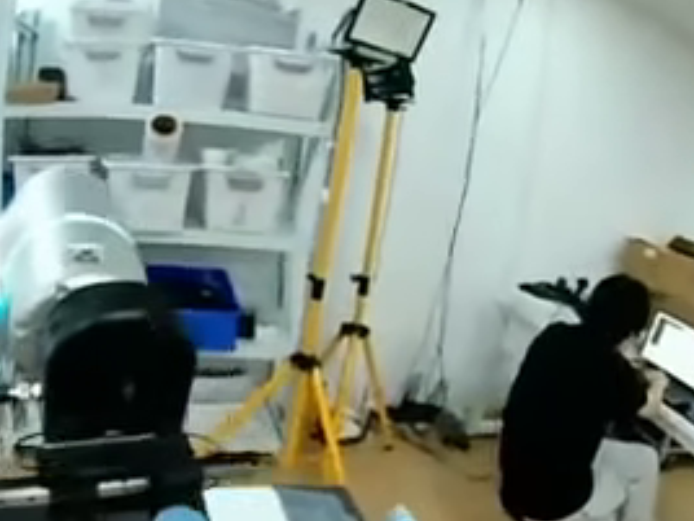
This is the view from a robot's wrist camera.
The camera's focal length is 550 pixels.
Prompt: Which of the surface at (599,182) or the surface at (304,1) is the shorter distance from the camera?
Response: the surface at (304,1)

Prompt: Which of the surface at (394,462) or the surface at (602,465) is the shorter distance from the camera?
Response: the surface at (602,465)

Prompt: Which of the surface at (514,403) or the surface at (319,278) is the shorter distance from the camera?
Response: the surface at (514,403)

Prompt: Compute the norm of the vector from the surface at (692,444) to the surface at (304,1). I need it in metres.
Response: Around 2.25 metres, point to point.

